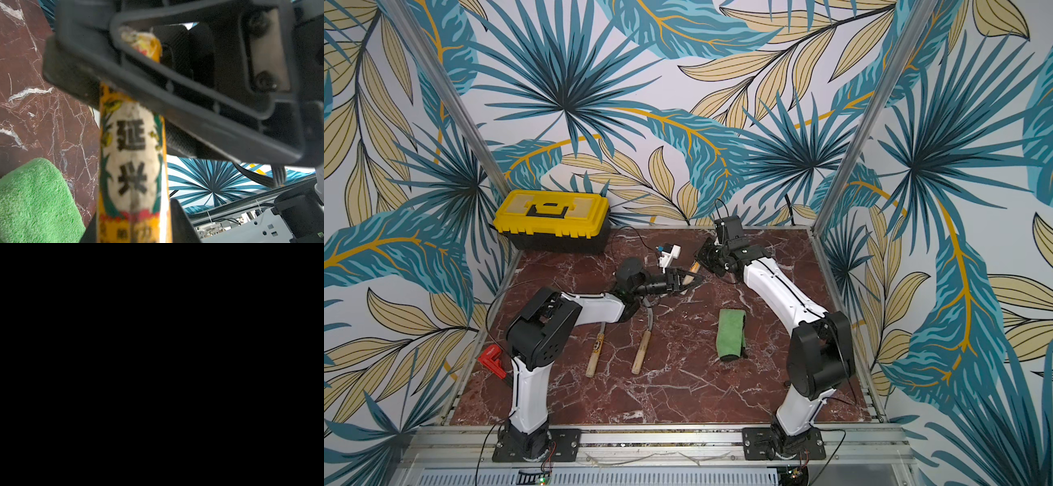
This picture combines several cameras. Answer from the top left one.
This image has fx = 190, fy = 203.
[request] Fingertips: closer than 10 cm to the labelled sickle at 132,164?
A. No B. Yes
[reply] B. Yes
